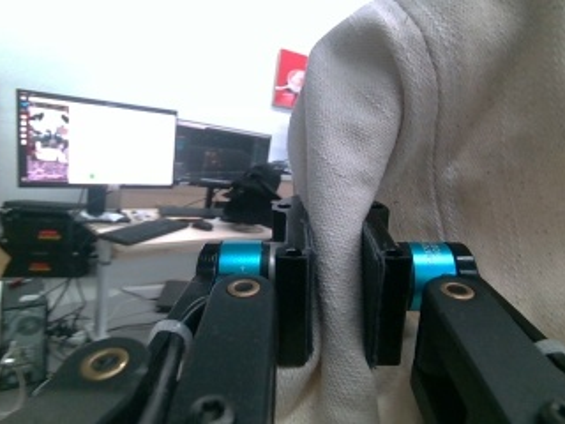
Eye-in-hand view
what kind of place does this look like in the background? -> it looks like an office or lab workspace with a desk and computer monitors.
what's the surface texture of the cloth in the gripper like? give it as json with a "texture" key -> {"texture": "coarse woven"}
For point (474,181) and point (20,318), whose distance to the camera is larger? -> Point (20,318) is farther.
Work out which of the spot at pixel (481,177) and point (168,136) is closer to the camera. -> The spot at pixel (481,177) is closer.
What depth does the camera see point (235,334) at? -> The camera is 61 millimetres from point (235,334).
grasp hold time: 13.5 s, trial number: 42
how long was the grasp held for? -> 13.5 s
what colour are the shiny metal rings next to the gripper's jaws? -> they're bright blue.
